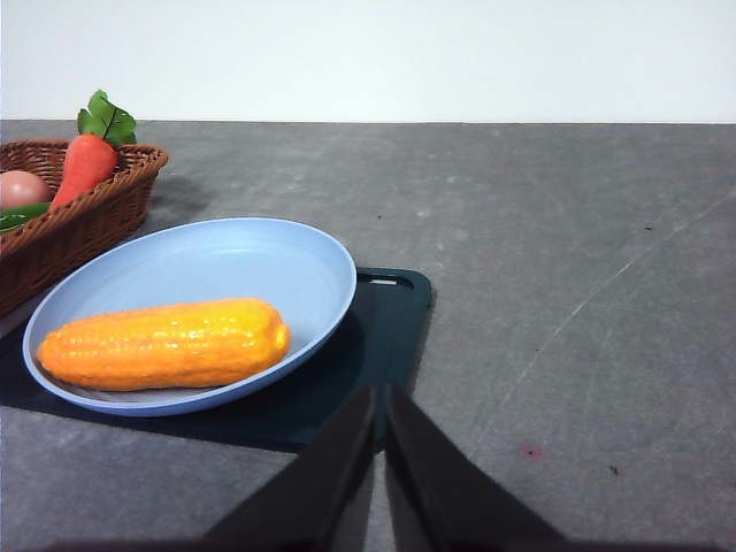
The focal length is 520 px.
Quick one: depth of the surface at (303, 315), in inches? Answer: Looks like 13.5 inches.
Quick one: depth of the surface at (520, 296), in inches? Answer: Looks like 14.3 inches.
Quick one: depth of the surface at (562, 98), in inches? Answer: Looks like 26.4 inches.
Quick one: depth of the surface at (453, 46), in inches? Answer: Looks like 26.2 inches.
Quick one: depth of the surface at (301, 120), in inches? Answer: Looks like 29.9 inches.
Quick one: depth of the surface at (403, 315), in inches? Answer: Looks like 13.7 inches.
